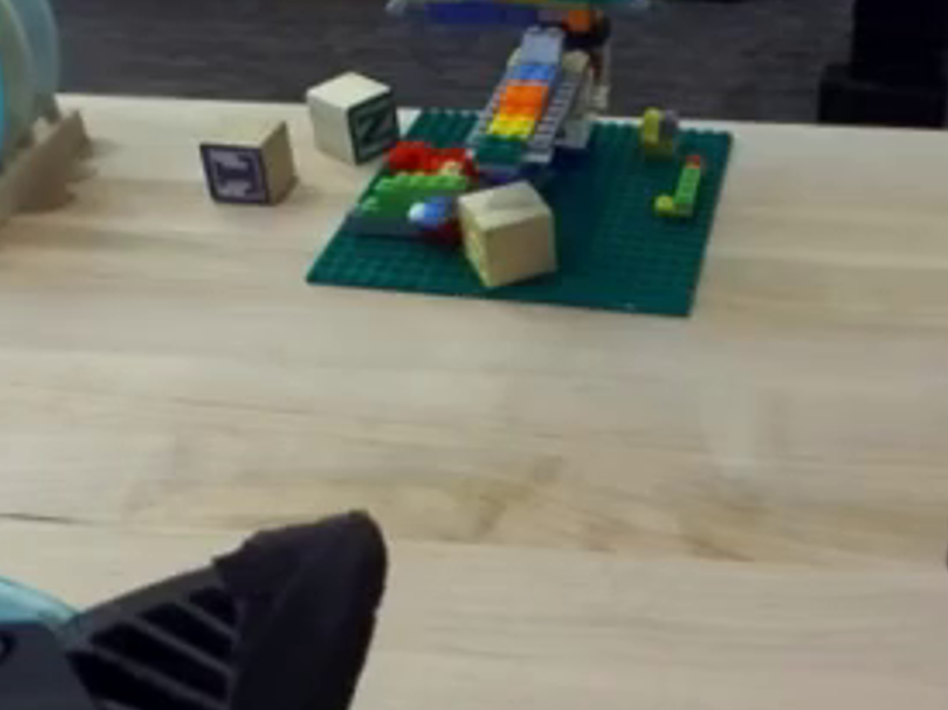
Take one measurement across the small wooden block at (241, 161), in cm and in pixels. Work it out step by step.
Real size ≈ 3.7 cm
Edges: (205, 161), (291, 161)
Size in the image = 291 − 205 = 86 px
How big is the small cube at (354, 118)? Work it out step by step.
Real size ≈ 4.0 cm
Edges: (311, 129), (395, 108)
Size in the image = √((395 − 311)² + (129 − 108)²) = 87 px
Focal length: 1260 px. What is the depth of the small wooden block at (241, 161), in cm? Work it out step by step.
Distance = focal length × real size ÷ size in the image = 1260 × 3.7 ÷ 86 = 54.2 cm
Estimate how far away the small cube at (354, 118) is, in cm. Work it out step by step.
Distance = focal length × real size ÷ size in the image = 1260 × 4.0 ÷ 87 = 57.9 cm
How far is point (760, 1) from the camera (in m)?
3.115
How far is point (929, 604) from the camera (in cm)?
38.7
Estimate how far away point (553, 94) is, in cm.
50.9
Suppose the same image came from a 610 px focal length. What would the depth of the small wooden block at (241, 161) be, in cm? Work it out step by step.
Distance = focal length × real size ÷ size in the image = 610 × 3.7 ÷ 86 = 26.2 cm
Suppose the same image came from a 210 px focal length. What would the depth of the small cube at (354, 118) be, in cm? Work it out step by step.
Distance = focal length × real size ÷ size in the image = 210 × 4.0 ÷ 87 = 9.7 cm
